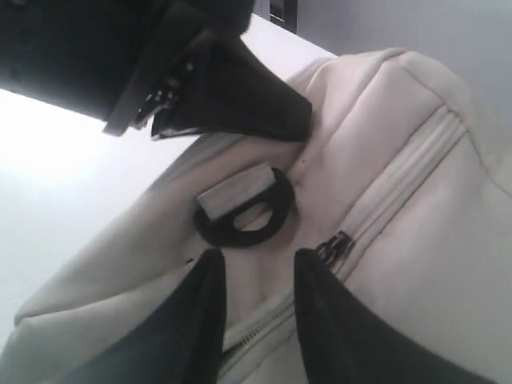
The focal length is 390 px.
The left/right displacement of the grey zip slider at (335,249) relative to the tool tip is 3.5 cm right.
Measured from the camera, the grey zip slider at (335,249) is 16.8 cm away.
